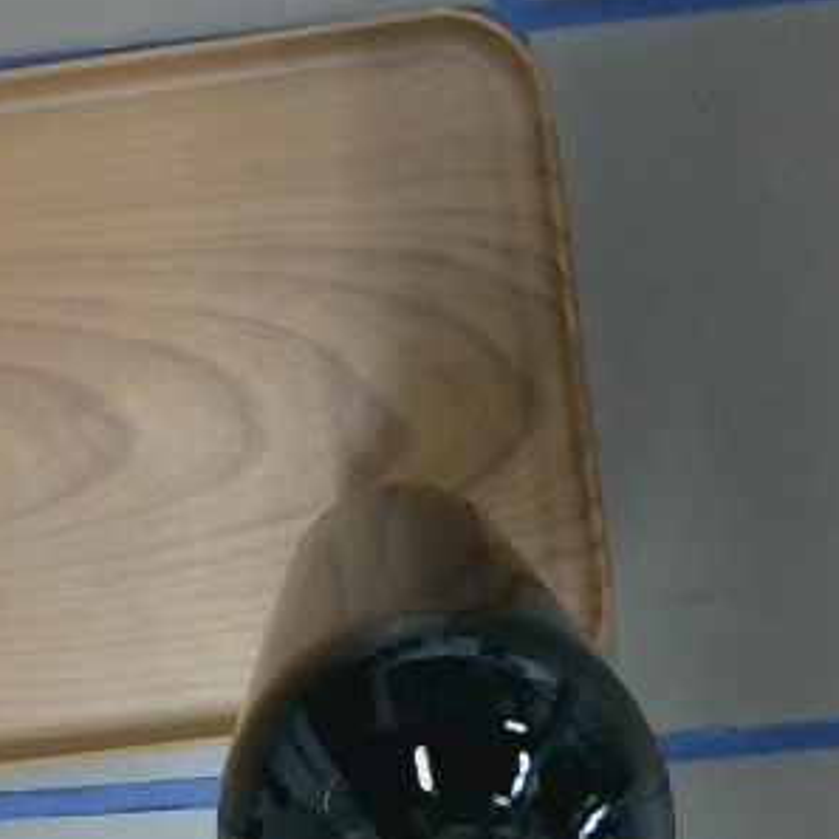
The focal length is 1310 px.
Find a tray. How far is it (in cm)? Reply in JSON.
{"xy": [15, 363], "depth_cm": 43.1}
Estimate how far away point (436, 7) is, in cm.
42.0
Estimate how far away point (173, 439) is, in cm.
43.1
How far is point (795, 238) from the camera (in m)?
0.42
